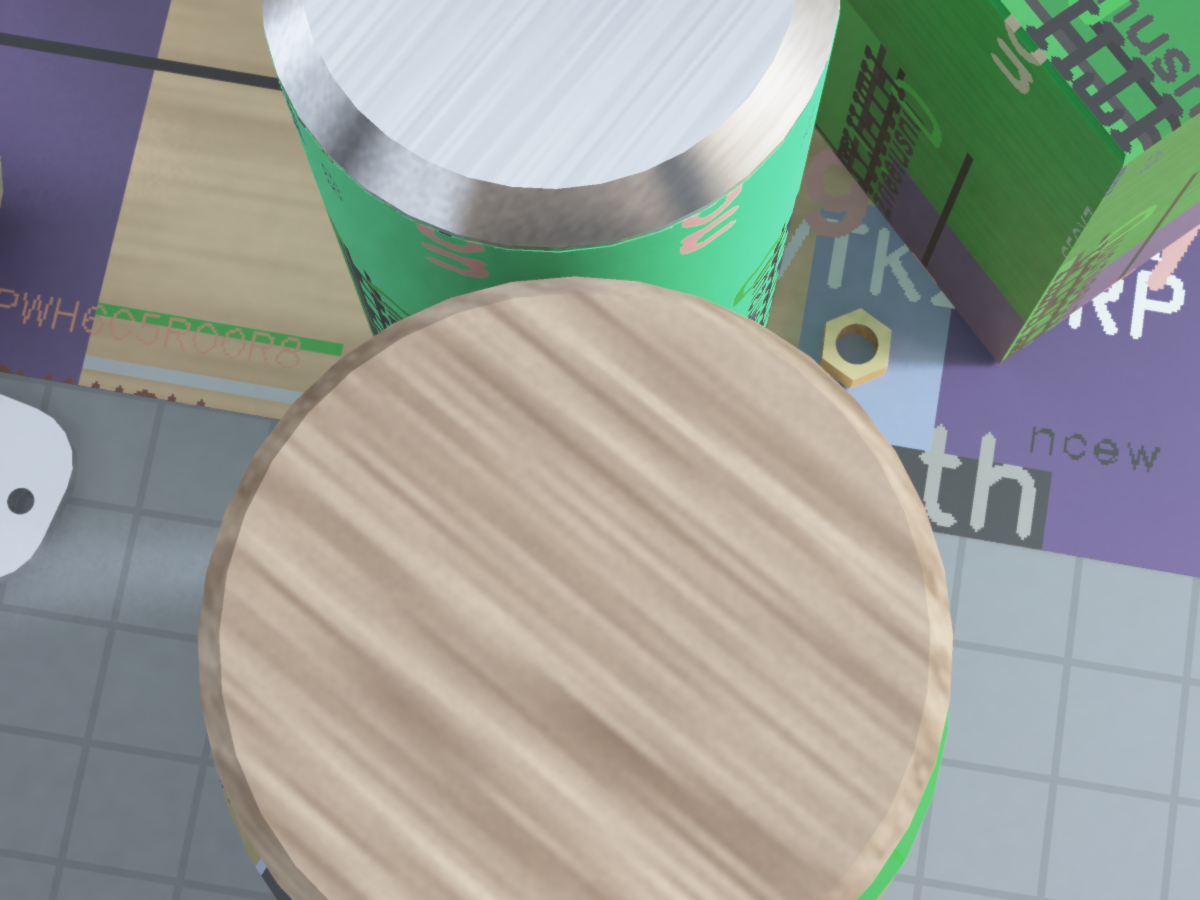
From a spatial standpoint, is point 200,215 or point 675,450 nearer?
point 675,450

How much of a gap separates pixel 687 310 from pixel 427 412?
2.2cm

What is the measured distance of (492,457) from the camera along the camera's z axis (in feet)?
0.56

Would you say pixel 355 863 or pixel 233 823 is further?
pixel 233 823

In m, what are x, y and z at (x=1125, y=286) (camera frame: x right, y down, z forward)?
(0.079, -0.025, 0.328)

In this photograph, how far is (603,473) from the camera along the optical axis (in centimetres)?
16.9

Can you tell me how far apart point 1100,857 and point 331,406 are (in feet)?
0.58

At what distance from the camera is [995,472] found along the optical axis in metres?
0.32

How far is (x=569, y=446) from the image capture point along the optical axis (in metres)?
0.17

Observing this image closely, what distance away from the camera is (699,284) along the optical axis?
0.22m

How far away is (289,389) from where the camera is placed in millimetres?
325

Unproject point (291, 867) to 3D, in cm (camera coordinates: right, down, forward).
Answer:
(-2.3, 3.1, 16.2)

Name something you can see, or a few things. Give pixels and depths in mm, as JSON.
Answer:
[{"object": "can", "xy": [555, 140], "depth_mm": 191}, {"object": "nut", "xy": [864, 329], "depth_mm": 323}]

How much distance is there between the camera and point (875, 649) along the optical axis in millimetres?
166

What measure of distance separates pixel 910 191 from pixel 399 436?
0.523 feet

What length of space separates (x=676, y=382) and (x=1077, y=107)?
9.7cm

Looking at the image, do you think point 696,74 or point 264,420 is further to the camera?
point 264,420

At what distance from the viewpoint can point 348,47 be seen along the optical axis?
19.3 cm
